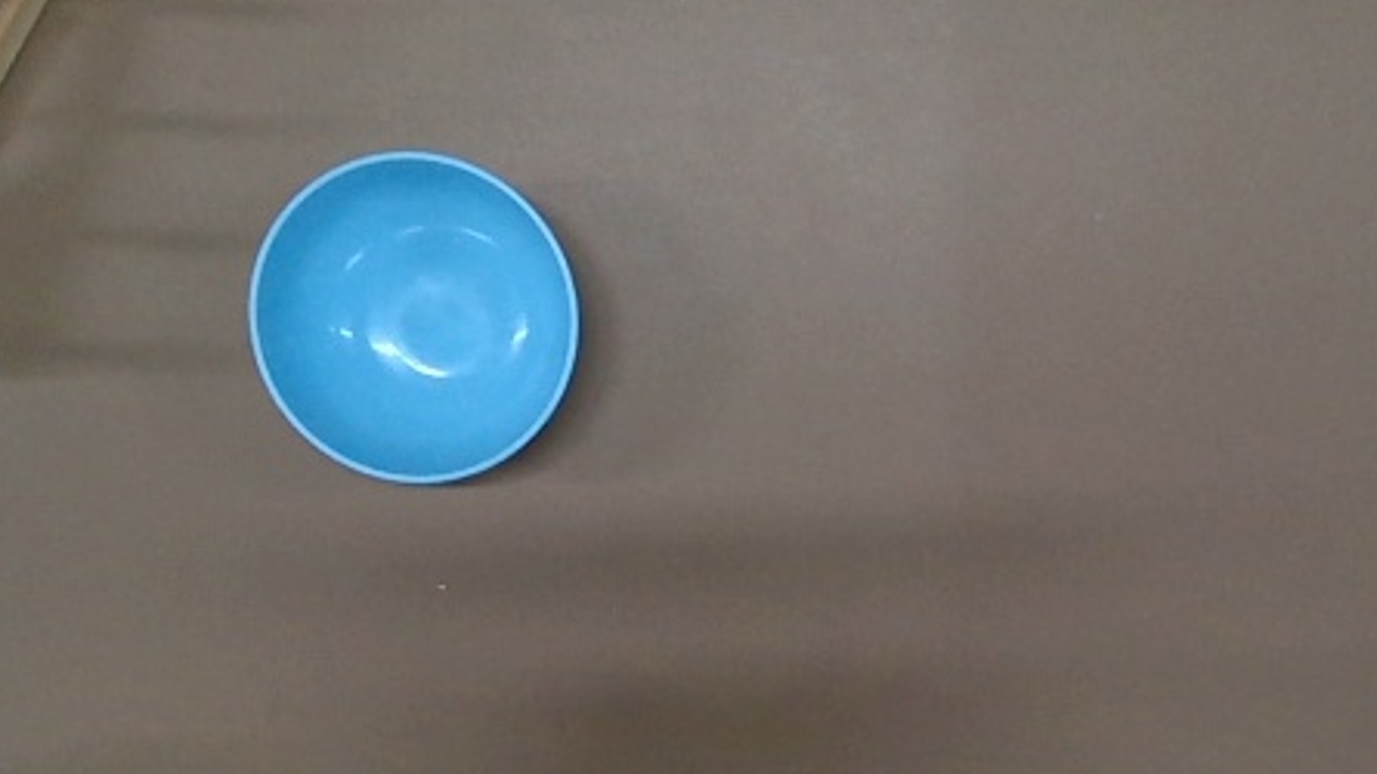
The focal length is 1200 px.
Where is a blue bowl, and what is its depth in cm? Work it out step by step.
Position in the image: (413, 289)
Endpoints: (414, 153), (414, 481)
Size in pixels = 481 - 153 = 328 px
Physical size ~ 13.7 cm
Depth = focal length * physical size / size in pixels = 1200 * 13.7 / 328 = 50.1 cm
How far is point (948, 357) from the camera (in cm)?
55.1
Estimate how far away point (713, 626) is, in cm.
56.8
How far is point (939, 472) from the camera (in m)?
0.56
